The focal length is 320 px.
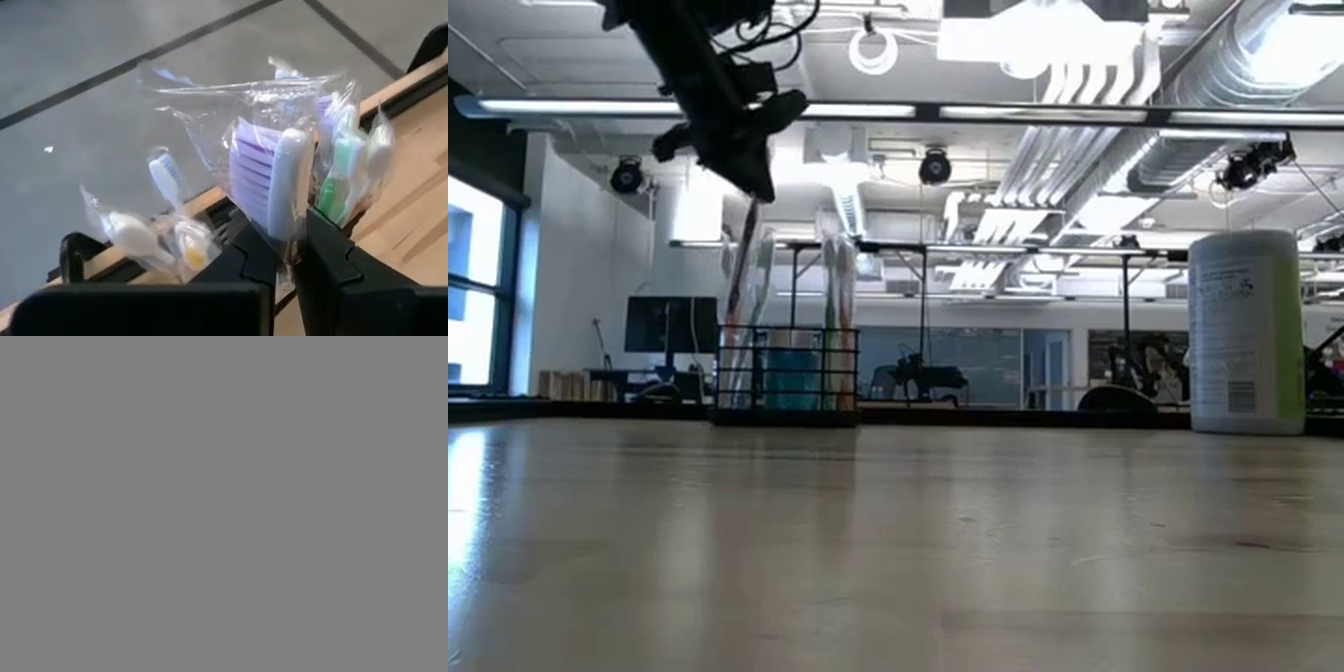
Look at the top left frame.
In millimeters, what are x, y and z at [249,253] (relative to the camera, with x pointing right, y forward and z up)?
(6, 70, -19)

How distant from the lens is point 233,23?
1.779 meters

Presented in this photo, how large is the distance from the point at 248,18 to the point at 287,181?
191.1 centimetres

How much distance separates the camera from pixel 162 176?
0.682 ft

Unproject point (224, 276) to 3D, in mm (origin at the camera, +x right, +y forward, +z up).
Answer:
(0, 61, -21)

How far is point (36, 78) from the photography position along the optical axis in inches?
69.92

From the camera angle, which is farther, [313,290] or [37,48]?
[37,48]

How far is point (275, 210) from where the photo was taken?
0.083 metres

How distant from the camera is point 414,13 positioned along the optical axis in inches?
64.78

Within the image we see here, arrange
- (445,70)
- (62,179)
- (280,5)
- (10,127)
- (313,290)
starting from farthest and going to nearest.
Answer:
(280,5)
(10,127)
(62,179)
(445,70)
(313,290)

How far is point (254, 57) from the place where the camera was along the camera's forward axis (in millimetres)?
1633

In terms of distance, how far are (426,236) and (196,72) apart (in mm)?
1474

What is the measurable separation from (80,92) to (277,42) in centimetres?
105.4

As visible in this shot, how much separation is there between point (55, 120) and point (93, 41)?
0.548 m

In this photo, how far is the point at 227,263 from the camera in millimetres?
66

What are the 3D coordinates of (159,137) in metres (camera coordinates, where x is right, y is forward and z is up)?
(-0.289, 1.474, 0.140)

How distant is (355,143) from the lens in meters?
0.155

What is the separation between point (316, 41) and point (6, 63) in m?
1.718

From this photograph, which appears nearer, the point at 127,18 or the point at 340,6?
the point at 340,6

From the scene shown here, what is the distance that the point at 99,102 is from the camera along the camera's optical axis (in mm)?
1629

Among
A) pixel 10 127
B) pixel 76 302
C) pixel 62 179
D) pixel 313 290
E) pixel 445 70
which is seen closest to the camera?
pixel 76 302

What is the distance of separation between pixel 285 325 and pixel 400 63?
1.598 meters
